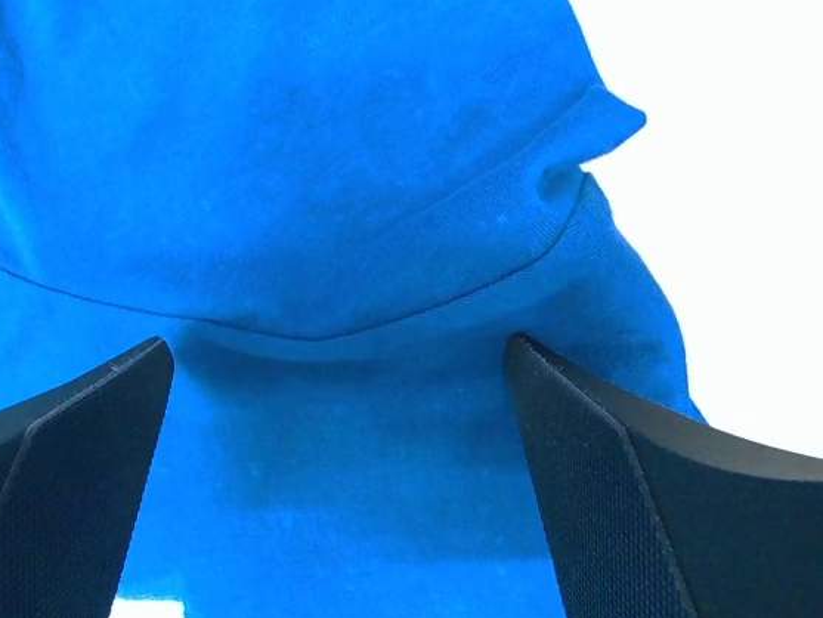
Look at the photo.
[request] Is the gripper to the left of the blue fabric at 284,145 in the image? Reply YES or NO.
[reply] NO
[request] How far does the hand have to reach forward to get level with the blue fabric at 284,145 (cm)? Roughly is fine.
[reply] 4cm
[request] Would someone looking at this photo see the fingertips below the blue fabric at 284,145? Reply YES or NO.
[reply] YES
